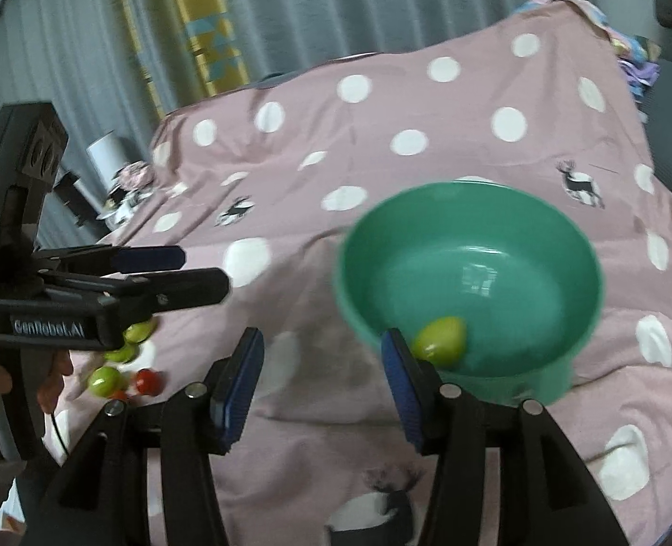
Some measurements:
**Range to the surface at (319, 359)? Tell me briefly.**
218 millimeters or so.

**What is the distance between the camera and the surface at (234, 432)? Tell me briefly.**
Maybe 72 millimeters.

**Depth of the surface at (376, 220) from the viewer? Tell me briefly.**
The surface at (376, 220) sits about 256 millimeters away.

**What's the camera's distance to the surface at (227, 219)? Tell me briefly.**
Maybe 475 millimeters.

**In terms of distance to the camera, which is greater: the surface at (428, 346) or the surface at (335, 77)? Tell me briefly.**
The surface at (335, 77) is further away.

